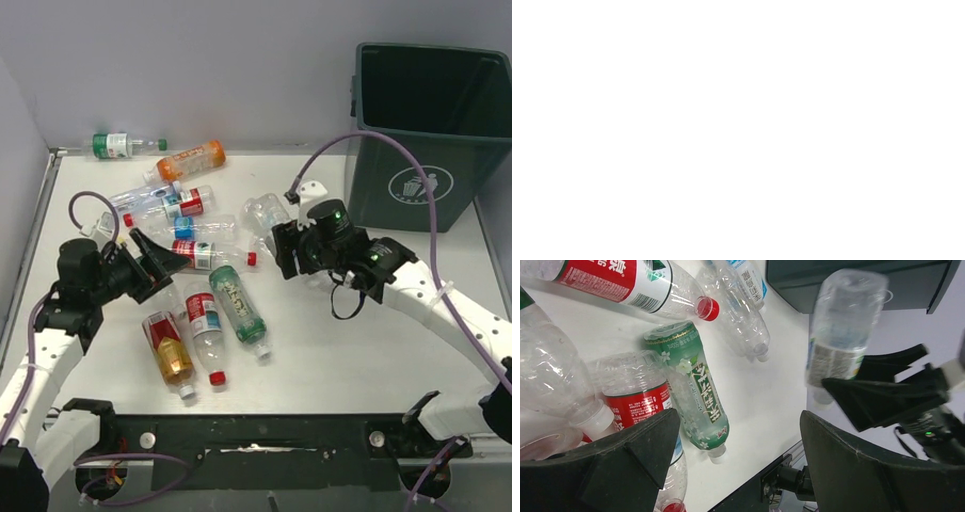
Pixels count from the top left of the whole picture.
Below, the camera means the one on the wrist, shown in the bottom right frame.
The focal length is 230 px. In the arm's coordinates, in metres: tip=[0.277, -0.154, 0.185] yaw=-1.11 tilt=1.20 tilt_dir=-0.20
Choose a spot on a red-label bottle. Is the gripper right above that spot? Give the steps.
Red-label bottle: at (638, 402)
Where the gripper would land: (630, 401)
Offset right in the picture ≈ 0.006 m
Offset up in the picture ≈ -0.002 m
Picture right, in the arm's axes = (cos(yaw), sin(yaw)) = (cos(-1.11), sin(-1.11)) = (0.445, -0.896)
Picture up, in the arm's axes = (-sin(yaw), cos(yaw)) = (0.896, 0.445)
Move = offset right × picture right + offset up × picture up = 0.006 × (0.445, -0.896) + (-0.002) × (0.896, 0.445) = (0.001, -0.006) m
Goal = tip + move = (0.277, -0.154) + (0.001, -0.006) = (0.278, -0.160) m
Distance to move = √(0.001² + (-0.006)²) = 0.006 m
Lined up (within 0.02 m)? 0.006 < 0.02, so yes
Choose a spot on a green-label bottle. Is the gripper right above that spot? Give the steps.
Green-label bottle: at (693, 392)
Where the gripper would land: (630, 401)
Offset right in the picture ≈ 0.082 m
Offset up in the picture ≈ 0.004 m
Picture right, in the arm's axes = (cos(yaw), sin(yaw)) = (cos(-1.11), sin(-1.11)) = (0.445, -0.896)
Picture up, in the arm's axes = (-sin(yaw), cos(yaw)) = (0.896, 0.445)
Move = offset right × picture right + offset up × picture up = 0.082 × (0.445, -0.896) + 0.004 × (0.896, 0.445) = (0.040, -0.072) m
Goal = tip + move = (0.277, -0.154) + (0.040, -0.072) = (0.317, -0.226) m
Distance to move = √(0.040² + (-0.072)²) = 0.082 m
Lined up (within 0.02 m)? 0.082 ≥ 0.02, so no
